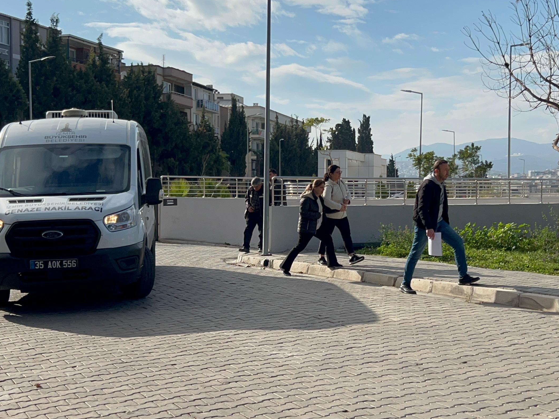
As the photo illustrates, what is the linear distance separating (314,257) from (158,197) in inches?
214

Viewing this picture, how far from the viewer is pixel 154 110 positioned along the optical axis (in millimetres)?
58438

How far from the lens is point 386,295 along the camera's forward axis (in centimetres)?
1070

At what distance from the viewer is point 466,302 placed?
400 inches

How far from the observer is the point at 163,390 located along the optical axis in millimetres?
5701

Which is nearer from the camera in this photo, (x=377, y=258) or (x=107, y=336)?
(x=107, y=336)

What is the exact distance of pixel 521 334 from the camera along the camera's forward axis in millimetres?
7898

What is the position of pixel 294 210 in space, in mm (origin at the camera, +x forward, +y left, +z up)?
(17520, -371, -20)

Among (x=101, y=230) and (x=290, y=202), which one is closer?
(x=101, y=230)

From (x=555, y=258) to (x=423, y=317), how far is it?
614 centimetres

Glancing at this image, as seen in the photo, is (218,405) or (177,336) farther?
(177,336)

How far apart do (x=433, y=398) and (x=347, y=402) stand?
0.67 m

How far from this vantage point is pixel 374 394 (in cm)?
555

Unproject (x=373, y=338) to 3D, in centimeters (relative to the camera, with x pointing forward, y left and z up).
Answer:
(763, -100, -137)

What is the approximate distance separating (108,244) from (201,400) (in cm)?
414

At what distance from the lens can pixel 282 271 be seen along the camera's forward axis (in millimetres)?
13573

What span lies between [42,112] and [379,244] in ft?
133

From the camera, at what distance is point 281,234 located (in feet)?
57.3

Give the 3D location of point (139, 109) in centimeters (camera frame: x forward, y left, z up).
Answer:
(5749, 1101, 786)

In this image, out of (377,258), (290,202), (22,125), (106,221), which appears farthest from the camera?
(290,202)

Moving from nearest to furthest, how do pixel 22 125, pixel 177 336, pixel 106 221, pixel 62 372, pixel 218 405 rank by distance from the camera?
pixel 218 405 → pixel 62 372 → pixel 177 336 → pixel 106 221 → pixel 22 125

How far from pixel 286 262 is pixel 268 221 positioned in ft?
9.83

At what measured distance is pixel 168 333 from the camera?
7.97 metres
